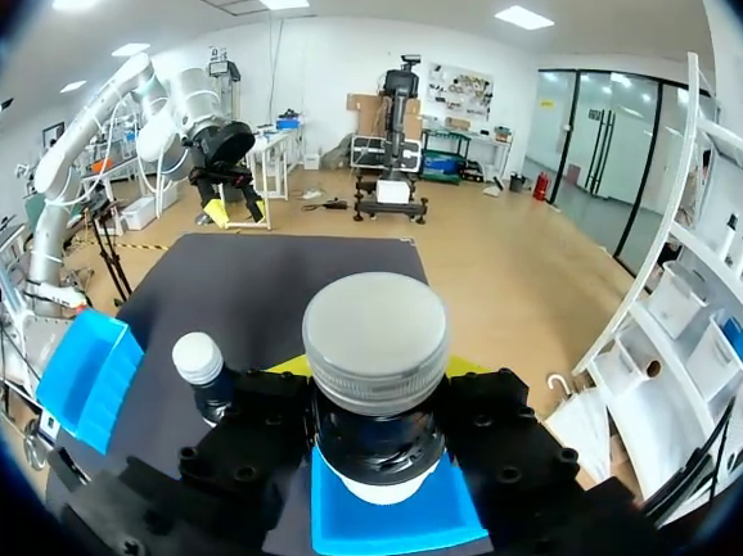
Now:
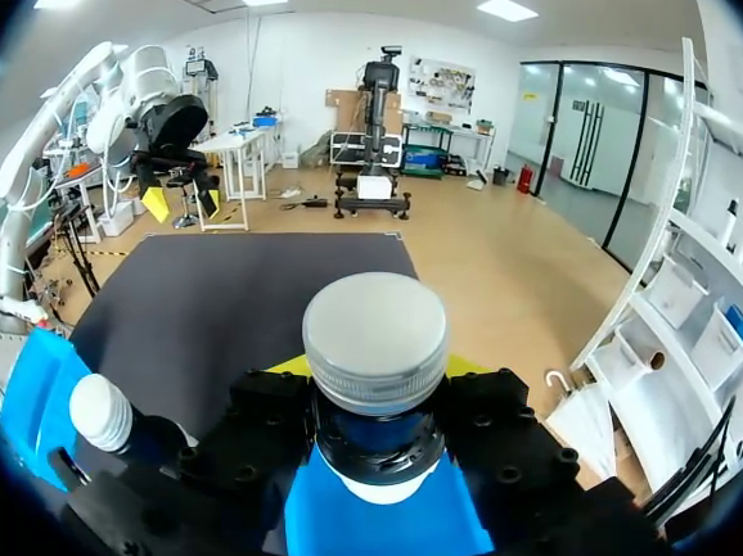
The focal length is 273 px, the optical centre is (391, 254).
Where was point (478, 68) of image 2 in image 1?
[496, 75]
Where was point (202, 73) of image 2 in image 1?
[225, 74]
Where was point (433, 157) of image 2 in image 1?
[451, 162]
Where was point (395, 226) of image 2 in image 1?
[411, 231]
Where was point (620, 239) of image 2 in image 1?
[631, 248]
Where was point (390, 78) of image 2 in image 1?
[409, 87]
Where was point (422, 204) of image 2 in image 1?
[439, 209]
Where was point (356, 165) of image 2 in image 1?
[376, 168]
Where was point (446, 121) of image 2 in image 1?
[465, 127]
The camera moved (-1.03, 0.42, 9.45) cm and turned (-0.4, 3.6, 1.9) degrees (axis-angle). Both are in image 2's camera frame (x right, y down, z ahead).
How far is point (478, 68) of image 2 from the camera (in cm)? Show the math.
Match in image 1: (496, 75)
Lens distortion: too large to triangulate
Depth ~ 346.5 cm
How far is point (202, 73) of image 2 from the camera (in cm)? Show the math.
Match in image 1: (225, 74)
Lens distortion: too large to triangulate
Depth ~ 245.2 cm
